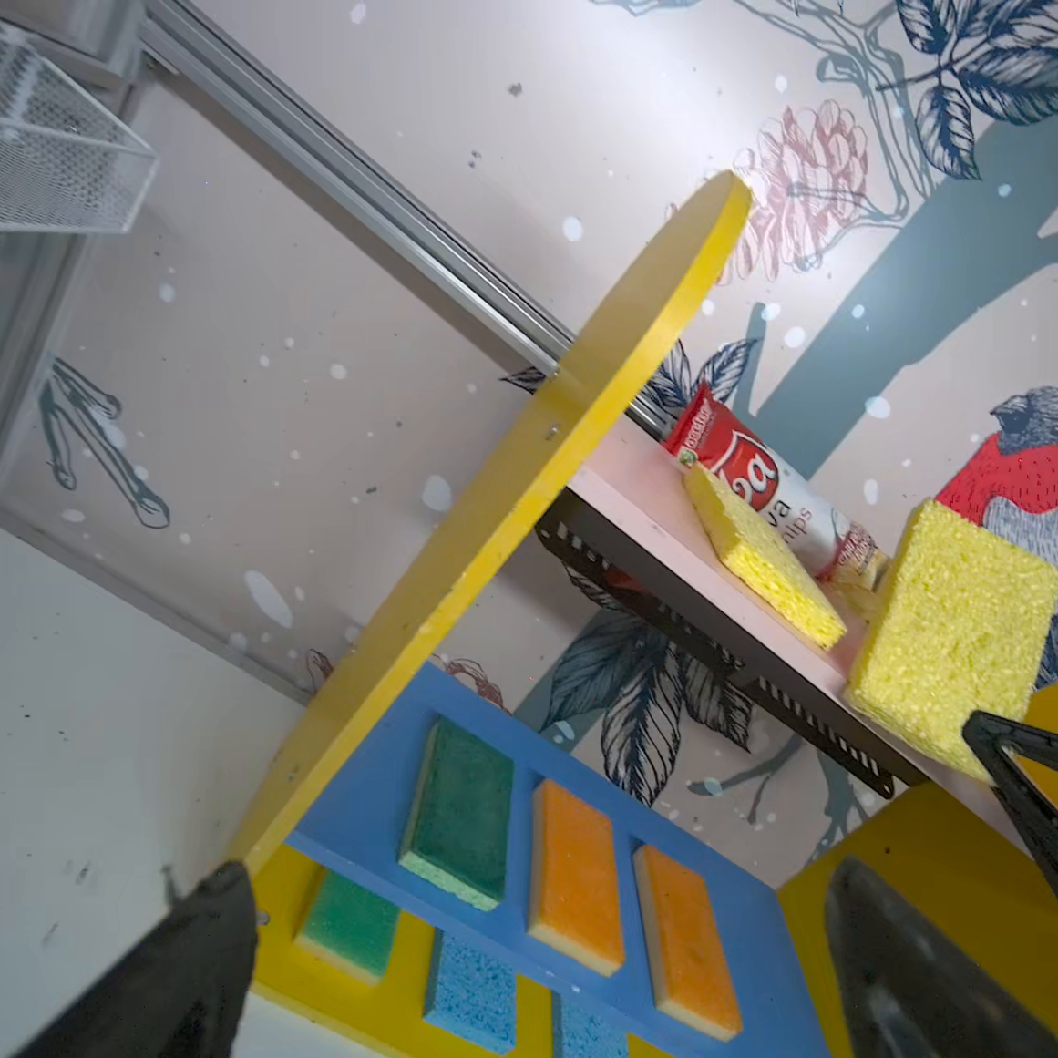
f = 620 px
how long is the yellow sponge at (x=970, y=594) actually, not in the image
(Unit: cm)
11.4
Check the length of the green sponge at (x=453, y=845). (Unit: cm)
10.9
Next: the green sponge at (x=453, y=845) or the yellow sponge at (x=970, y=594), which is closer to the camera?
yellow sponge
